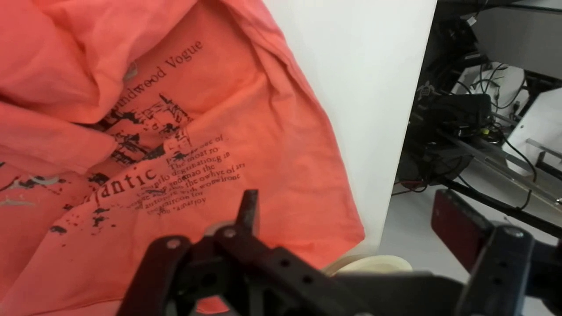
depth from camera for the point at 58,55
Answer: 0.190 meters
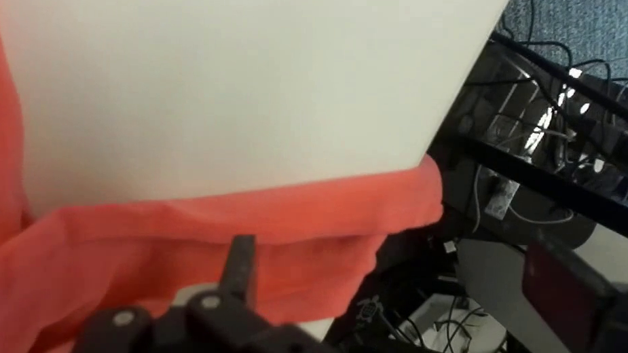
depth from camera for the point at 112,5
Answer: 0.169 meters
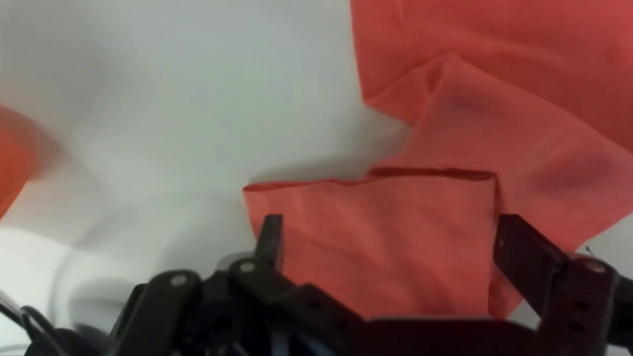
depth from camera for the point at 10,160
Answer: 0.145 meters
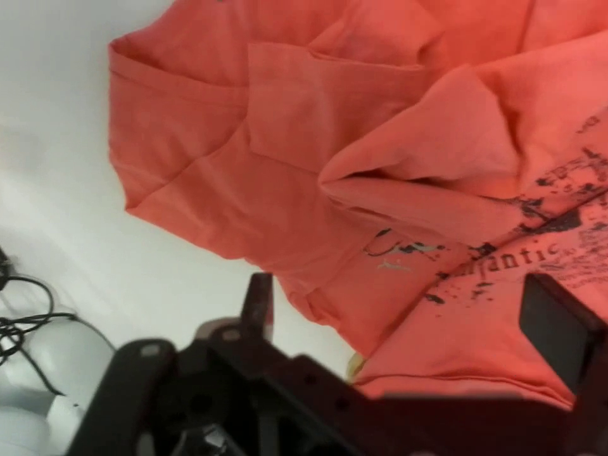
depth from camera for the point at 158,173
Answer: 0.335 meters
